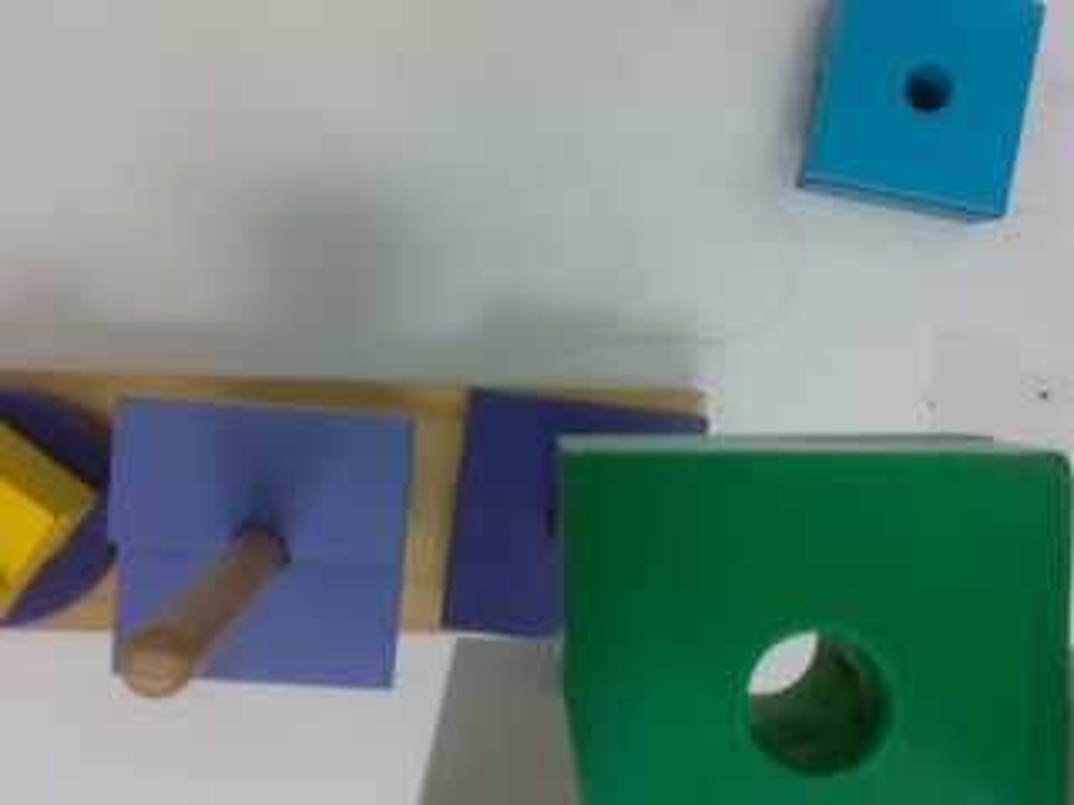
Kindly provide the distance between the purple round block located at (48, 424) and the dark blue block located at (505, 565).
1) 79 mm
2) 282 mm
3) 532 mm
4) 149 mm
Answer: 4
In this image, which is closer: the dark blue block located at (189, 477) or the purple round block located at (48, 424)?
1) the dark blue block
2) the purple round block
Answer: 1
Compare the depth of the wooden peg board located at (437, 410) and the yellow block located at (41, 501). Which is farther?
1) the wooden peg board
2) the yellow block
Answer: 1
